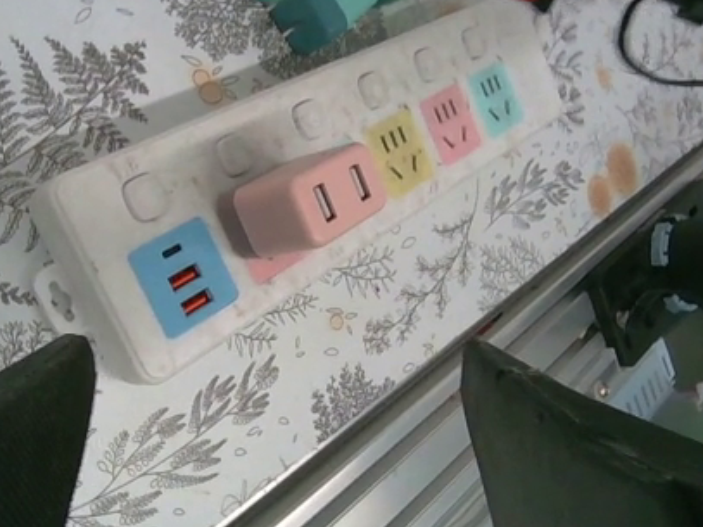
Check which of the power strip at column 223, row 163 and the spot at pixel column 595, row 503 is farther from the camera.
the power strip at column 223, row 163
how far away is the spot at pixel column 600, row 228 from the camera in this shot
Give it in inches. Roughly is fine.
around 20 inches
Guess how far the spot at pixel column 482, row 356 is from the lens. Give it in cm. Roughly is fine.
around 14 centimetres
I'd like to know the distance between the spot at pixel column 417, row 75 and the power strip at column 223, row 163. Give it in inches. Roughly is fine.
around 5 inches
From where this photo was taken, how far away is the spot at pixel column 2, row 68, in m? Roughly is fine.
around 0.23 metres
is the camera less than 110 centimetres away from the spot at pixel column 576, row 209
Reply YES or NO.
YES
